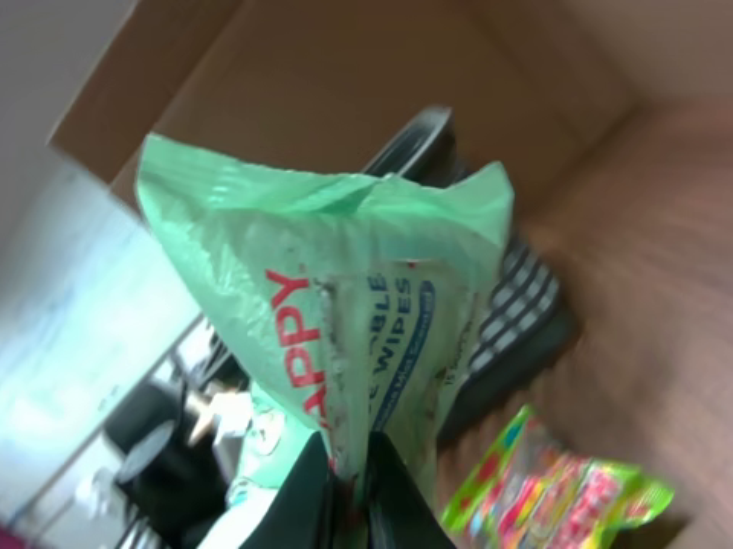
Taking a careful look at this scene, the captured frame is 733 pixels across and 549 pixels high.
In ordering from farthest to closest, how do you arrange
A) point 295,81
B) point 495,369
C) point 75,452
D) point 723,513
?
point 75,452 → point 295,81 → point 495,369 → point 723,513

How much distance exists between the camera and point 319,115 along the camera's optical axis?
2.976 feet

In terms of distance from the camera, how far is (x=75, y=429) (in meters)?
2.400

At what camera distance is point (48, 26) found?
1.917 metres

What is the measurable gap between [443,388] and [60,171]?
2402 millimetres

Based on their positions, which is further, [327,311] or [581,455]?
[581,455]

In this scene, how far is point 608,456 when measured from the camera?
0.426m

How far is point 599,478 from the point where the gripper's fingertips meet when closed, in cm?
35.4

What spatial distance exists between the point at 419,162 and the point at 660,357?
0.946ft

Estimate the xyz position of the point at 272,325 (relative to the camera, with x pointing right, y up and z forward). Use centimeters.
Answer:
(-1.6, -0.9, 8.6)

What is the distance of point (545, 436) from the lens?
0.467m

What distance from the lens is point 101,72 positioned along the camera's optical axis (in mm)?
880

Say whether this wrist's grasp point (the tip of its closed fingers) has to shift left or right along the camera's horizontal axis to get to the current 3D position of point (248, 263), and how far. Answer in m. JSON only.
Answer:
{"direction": "left", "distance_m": 0.018}

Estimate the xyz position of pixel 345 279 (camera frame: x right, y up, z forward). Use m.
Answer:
(-0.004, -0.001, 0.084)

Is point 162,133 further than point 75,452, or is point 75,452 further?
point 75,452

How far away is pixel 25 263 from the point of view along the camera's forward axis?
216.2 cm

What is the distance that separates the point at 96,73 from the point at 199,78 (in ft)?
0.617

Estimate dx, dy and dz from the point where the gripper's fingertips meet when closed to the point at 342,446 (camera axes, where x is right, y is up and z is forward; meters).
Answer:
(-0.001, 0.006, -0.012)

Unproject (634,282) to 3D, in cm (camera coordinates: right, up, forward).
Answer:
(29.9, -0.9, 55.9)

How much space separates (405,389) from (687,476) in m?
0.377

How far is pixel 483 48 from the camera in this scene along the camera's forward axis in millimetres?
864

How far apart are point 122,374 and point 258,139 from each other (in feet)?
6.014

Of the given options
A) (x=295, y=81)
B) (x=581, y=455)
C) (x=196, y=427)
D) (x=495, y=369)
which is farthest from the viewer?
(x=295, y=81)

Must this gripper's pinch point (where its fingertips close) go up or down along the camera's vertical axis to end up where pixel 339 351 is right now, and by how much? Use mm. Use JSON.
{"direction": "up", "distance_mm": 22}

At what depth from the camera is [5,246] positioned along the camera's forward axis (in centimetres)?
214.2

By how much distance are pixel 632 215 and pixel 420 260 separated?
25.86 inches

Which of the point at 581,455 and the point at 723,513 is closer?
the point at 723,513
